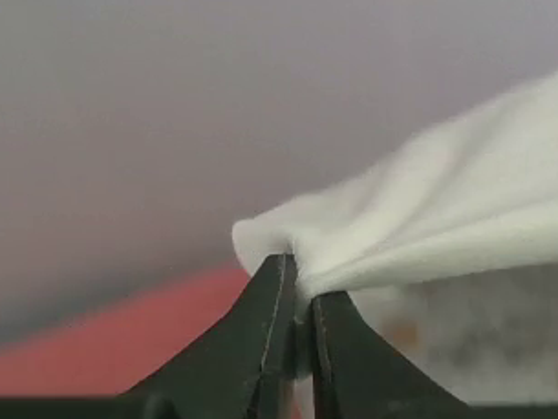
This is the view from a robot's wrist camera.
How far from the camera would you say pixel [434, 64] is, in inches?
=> 16.5 in
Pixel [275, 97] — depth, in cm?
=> 41.4 cm
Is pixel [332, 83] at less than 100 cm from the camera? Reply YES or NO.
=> YES
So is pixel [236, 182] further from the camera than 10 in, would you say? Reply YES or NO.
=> YES
